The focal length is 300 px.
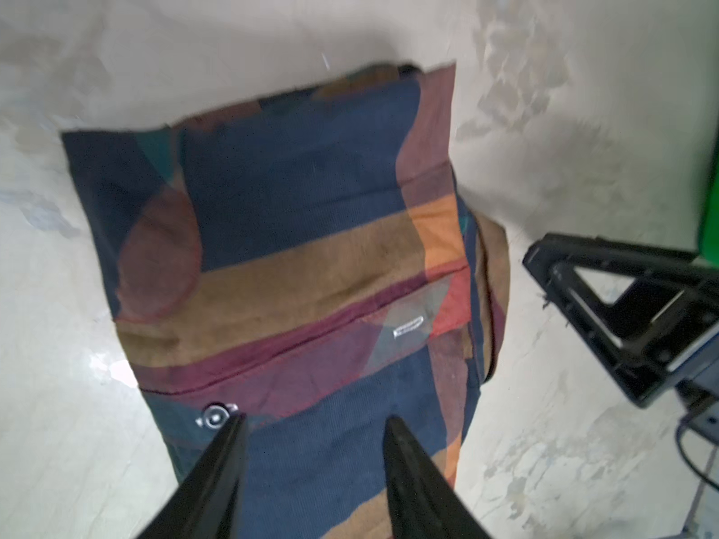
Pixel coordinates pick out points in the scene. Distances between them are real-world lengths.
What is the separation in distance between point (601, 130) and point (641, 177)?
7.2 centimetres

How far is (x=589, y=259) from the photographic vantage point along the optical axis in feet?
0.58

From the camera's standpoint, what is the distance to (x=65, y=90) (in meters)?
0.13

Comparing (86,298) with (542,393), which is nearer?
(86,298)

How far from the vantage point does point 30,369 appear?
14.3 centimetres

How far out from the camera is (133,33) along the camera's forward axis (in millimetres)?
138

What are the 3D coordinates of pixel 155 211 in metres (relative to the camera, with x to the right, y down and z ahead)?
(-0.098, -0.026, 0.130)

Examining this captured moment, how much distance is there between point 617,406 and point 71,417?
510 mm

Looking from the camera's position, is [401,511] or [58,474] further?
[58,474]

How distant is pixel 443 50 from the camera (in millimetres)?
217

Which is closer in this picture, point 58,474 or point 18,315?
point 18,315

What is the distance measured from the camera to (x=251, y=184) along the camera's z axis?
0.472 ft

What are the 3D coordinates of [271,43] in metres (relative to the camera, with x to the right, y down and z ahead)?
(-0.052, -0.124, 0.168)

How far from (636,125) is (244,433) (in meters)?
0.40

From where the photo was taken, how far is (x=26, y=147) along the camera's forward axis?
12.6 centimetres

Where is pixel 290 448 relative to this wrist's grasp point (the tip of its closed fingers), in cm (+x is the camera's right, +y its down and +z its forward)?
(-2.1, 3.8, 6.1)

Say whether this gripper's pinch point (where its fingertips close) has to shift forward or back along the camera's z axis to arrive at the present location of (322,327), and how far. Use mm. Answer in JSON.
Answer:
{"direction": "forward", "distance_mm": 65}

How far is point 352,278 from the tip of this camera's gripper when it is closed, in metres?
0.08

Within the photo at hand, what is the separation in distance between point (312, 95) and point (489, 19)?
14.8 cm

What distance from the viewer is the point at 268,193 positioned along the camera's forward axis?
0.482 feet

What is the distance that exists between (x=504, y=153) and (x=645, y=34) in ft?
0.56

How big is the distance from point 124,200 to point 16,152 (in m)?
0.07

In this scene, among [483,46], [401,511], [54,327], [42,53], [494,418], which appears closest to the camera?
[401,511]

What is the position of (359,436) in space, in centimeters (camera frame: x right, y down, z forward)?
(-0.2, 9.0, 17.9)

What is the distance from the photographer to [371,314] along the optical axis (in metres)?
0.17

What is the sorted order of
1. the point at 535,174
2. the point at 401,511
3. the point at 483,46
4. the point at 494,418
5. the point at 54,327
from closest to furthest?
the point at 401,511, the point at 54,327, the point at 483,46, the point at 535,174, the point at 494,418

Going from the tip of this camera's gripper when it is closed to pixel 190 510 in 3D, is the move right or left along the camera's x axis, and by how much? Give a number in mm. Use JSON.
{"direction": "left", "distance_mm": 18}
